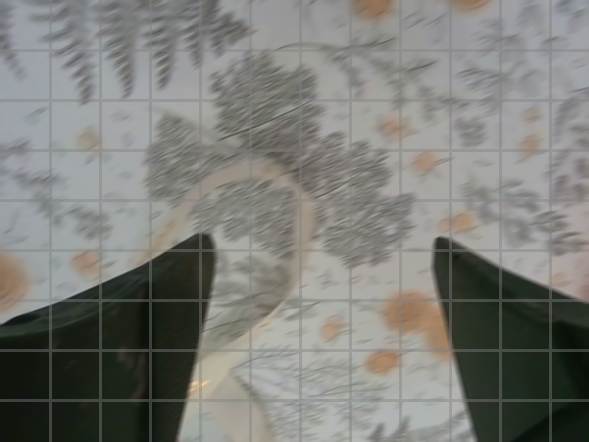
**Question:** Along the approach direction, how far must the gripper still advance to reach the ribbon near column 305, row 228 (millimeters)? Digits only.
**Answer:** 55

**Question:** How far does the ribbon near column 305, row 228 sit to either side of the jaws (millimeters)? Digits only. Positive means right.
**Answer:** -10

